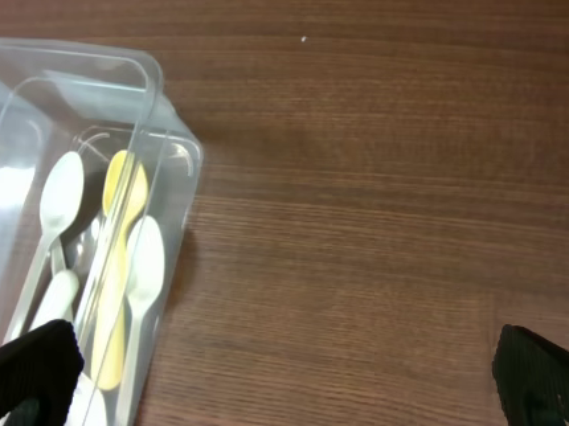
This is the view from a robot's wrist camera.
**how much do we shift the wrist sideways to center the fingers on the yellow utensil seen at [106, 361]**
Left by 0.116 metres

**how much do we shift the wrist sideways to center the fingers on the spoon seen at [147, 269]**
Left by 0.091 metres

**how much do we shift the wrist sideways to center the fingers on the container seen at [35, 99]**
Left by 0.177 metres

**For the yellow utensil seen at [106, 361], give the up-or-down offset from the gripper's boresight in the wrist image.**
Down by 0.146 metres

**Tool tip moves 0.36 metres along its heading. Still short of the container seen at [35, 99] afterwards?**
Nope

**how much further forward from the jaw tips to the spoon seen at [147, 269]**
Approximately 0.159 metres

